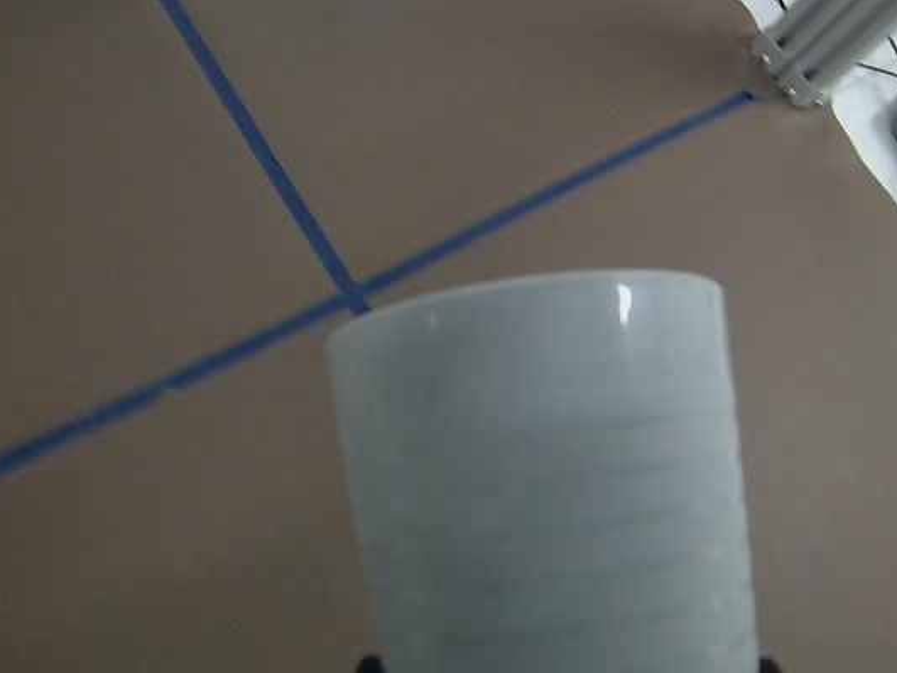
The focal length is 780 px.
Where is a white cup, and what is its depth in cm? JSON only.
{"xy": [541, 432], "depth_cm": 13.2}
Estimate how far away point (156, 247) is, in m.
0.404
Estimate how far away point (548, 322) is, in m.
0.135
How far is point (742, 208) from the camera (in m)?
0.540
